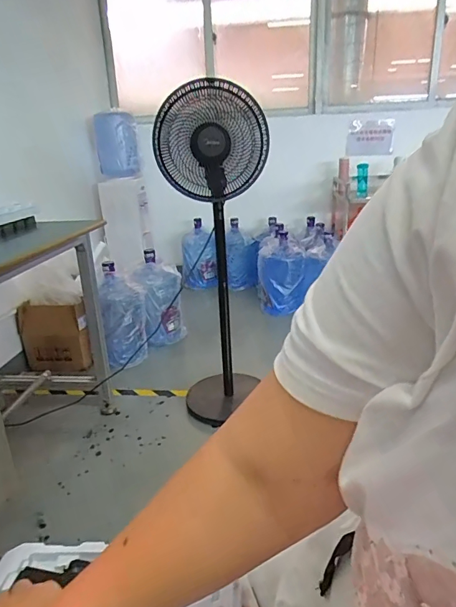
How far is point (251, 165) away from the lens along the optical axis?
1301 millimetres

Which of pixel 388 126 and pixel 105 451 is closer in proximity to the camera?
pixel 105 451

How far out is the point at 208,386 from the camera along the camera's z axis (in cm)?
167.2

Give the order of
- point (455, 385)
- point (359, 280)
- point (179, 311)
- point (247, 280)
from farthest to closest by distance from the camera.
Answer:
1. point (247, 280)
2. point (179, 311)
3. point (359, 280)
4. point (455, 385)

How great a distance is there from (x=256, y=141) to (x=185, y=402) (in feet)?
3.212

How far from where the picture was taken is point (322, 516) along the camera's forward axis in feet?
0.870

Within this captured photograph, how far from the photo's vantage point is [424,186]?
0.609ft

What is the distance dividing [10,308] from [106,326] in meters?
0.428

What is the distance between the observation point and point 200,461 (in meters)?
0.285

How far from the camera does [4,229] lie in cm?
128.1

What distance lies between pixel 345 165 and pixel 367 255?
2572 millimetres

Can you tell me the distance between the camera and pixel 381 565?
0.200 m

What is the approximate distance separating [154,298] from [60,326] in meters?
0.448

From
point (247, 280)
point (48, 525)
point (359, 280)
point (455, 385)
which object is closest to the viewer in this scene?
point (455, 385)

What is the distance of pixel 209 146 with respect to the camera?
123.6 cm

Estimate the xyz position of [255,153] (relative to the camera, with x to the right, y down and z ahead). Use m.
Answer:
(0.084, -0.456, 1.290)

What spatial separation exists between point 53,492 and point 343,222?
226.1cm

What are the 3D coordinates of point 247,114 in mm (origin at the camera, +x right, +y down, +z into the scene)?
(57, -553, 1240)

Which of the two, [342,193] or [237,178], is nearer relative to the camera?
[237,178]

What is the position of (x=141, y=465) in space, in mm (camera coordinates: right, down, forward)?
(-284, 530, 1383)

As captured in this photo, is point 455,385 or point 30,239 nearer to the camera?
point 455,385

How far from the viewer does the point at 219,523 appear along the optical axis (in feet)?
0.881

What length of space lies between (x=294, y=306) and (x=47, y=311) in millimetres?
1299
